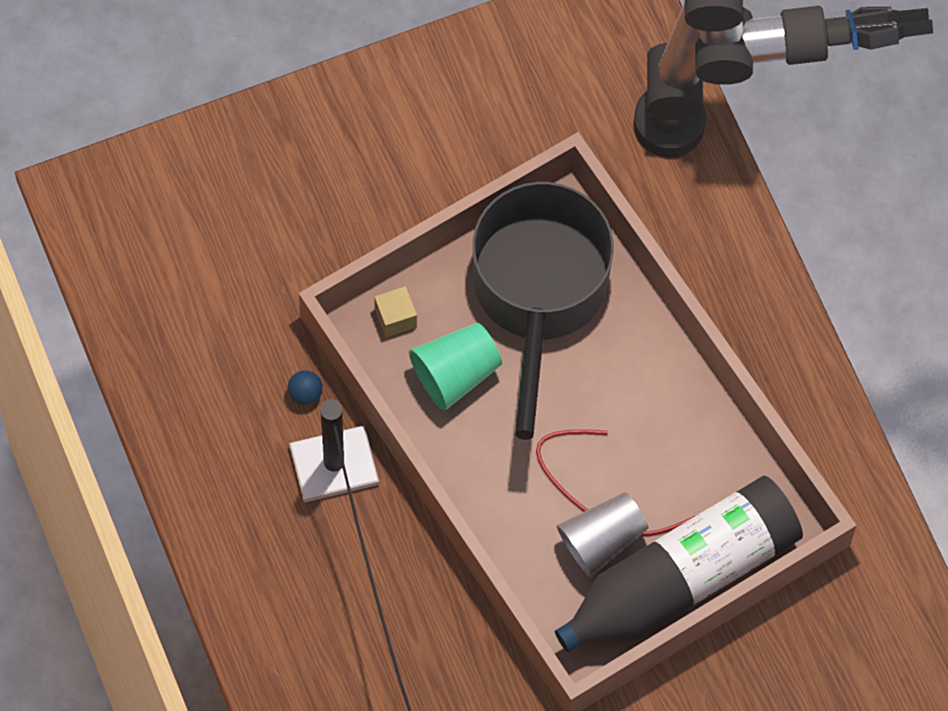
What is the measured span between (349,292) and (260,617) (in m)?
0.418

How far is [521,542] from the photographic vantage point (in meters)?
4.884

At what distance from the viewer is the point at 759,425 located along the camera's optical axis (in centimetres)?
491.5

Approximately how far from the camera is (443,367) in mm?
4879

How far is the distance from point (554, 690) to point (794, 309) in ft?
1.885

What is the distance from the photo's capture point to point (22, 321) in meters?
4.555

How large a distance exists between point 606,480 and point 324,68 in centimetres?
64.5

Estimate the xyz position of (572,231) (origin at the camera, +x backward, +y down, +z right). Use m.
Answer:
(-5.029, -0.151, 0.121)

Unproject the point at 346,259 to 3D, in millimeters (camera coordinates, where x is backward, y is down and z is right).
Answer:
(-5019, -117, -156)

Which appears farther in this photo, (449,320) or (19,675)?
(19,675)

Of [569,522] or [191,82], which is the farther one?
[191,82]

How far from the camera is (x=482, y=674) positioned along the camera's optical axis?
4826 millimetres

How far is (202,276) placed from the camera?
197.17 inches

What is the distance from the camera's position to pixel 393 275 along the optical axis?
5009 millimetres

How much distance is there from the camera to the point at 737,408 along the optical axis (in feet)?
16.243

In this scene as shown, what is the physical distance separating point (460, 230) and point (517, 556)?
1.382 ft

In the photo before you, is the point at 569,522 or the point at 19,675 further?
the point at 19,675

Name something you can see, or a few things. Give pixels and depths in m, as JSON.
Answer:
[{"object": "ball", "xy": [305, 388], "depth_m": 4.912}]
